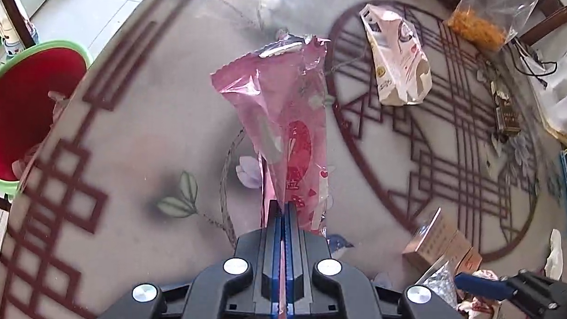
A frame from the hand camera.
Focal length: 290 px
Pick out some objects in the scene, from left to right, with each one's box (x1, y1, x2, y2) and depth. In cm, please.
- white paper bag: [360, 4, 432, 106], 31.4 cm
- small cardboard box: [403, 208, 457, 274], 23.5 cm
- small cardboard box: [444, 232, 472, 271], 23.9 cm

